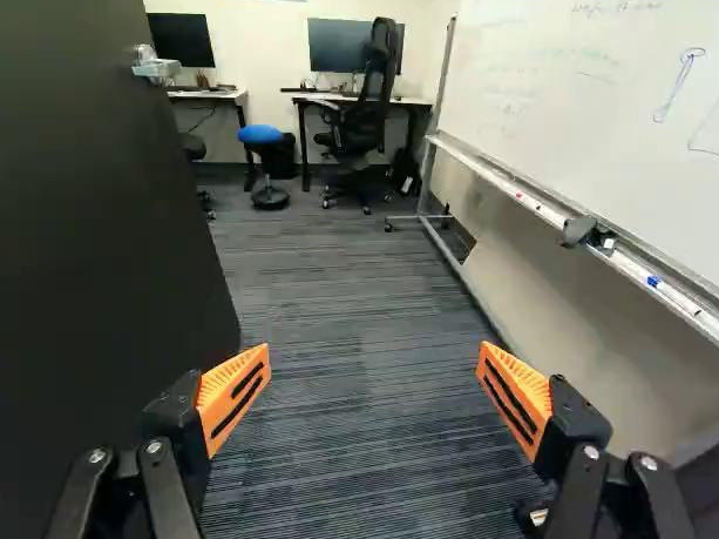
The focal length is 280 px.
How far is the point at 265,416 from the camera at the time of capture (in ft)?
3.25

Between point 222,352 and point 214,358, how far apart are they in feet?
0.30

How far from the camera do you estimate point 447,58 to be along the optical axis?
1623 mm

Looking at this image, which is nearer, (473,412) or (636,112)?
(636,112)

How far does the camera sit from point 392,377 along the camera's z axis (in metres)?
1.13

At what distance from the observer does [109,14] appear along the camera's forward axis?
54.7 cm

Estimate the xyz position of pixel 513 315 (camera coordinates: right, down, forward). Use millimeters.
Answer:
(708, 210, 1258)

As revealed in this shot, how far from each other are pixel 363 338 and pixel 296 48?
2.64 metres

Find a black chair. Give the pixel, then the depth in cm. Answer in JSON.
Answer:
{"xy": [363, 129], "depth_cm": 223.5}

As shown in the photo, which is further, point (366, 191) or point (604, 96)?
point (366, 191)

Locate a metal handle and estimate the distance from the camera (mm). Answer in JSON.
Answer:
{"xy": [157, 66], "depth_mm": 633}

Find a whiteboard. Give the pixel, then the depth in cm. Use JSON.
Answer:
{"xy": [580, 99], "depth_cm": 82.8}

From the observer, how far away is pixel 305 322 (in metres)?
1.37

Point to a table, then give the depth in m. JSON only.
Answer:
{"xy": [411, 101], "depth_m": 2.626}

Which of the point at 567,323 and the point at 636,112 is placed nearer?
the point at 636,112

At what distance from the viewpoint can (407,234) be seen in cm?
214.9

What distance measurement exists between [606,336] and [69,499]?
115.9cm

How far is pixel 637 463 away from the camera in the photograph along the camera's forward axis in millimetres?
93

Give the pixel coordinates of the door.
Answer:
(82, 251)

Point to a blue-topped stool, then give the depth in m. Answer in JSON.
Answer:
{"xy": [263, 134], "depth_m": 2.095}

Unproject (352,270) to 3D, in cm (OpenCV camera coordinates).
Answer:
(-4.3, 0.7, 174.8)

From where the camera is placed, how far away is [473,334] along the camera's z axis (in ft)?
4.38

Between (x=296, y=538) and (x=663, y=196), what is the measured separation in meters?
1.26
